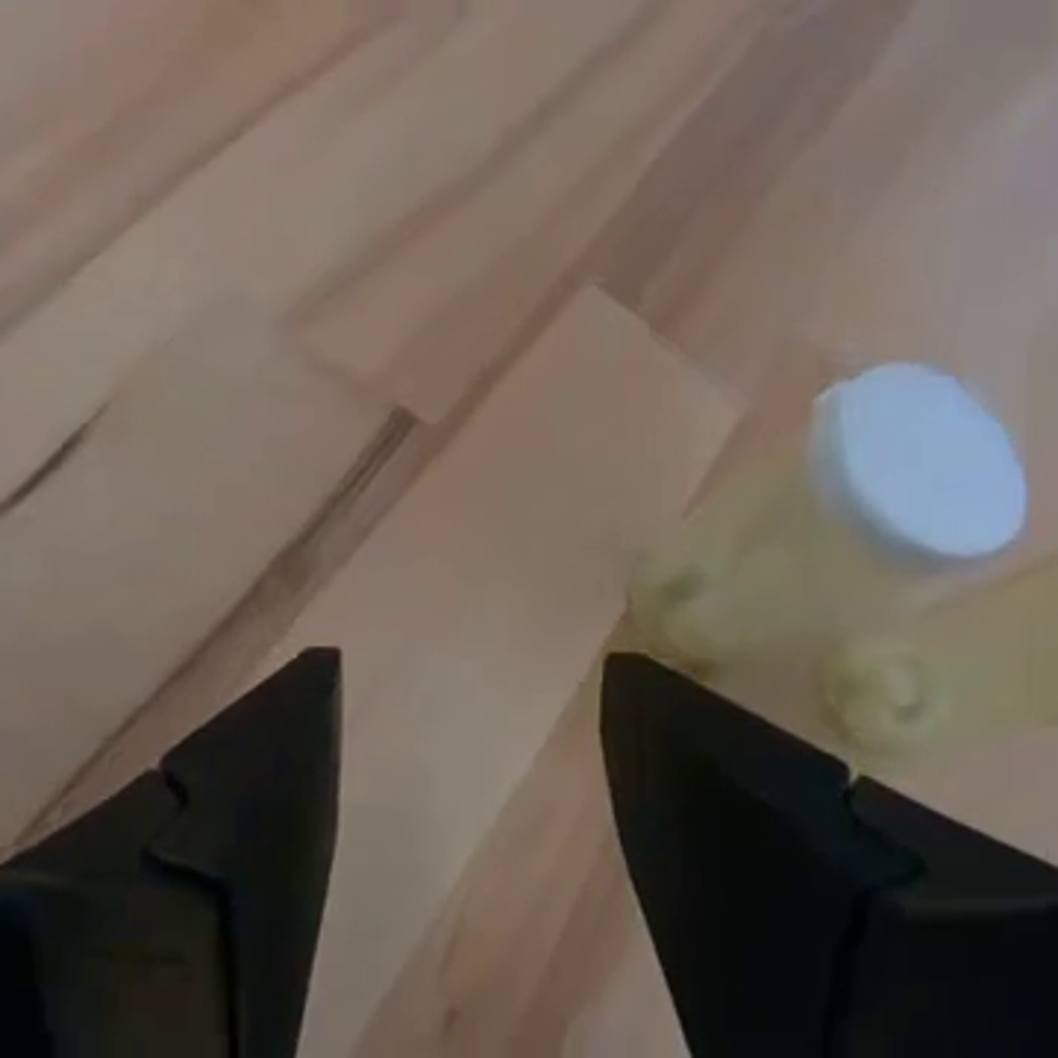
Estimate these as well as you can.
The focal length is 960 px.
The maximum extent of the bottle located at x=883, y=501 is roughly 6.5 centimetres.
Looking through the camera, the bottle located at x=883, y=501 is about 11.3 centimetres away.
